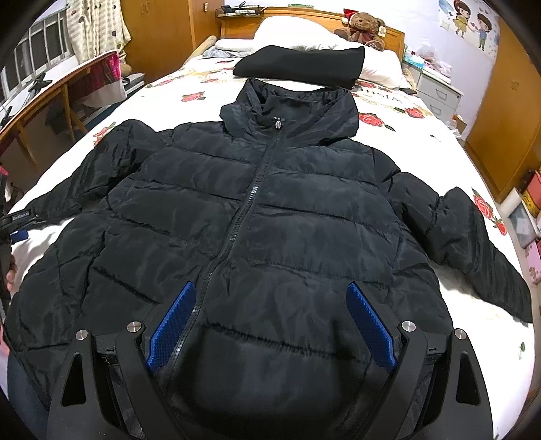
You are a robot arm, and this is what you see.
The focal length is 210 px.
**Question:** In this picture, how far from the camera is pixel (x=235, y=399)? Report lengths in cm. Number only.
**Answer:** 9.4

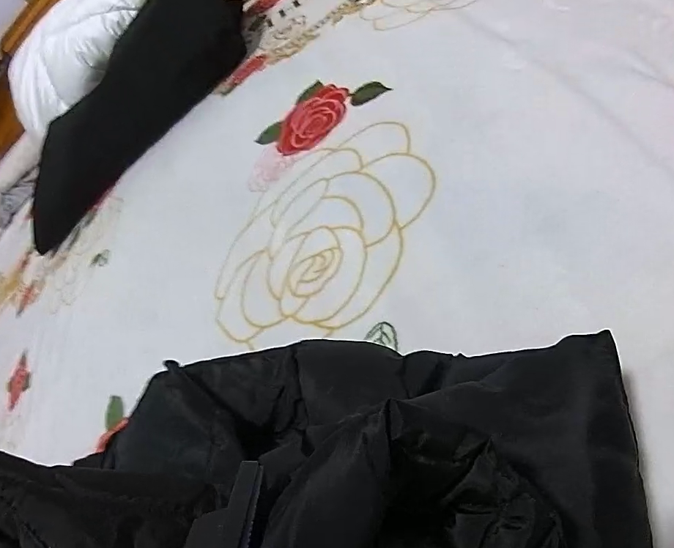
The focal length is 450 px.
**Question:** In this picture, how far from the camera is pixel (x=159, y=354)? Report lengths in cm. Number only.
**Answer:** 35.5

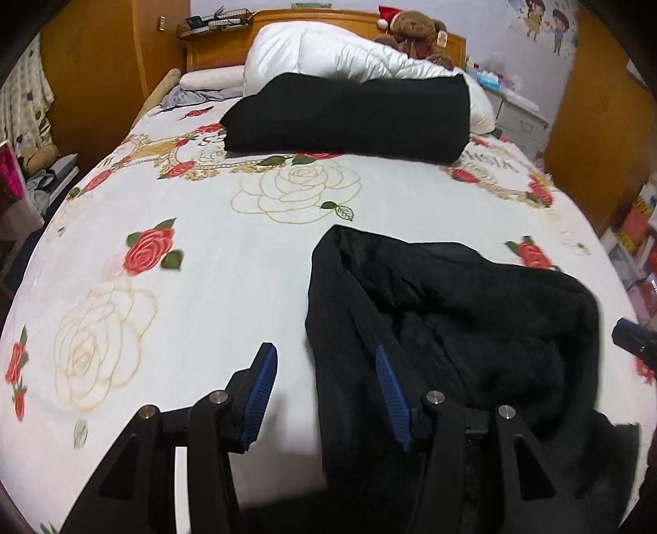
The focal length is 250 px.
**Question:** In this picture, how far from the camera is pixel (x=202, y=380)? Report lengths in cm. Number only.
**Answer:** 18.7

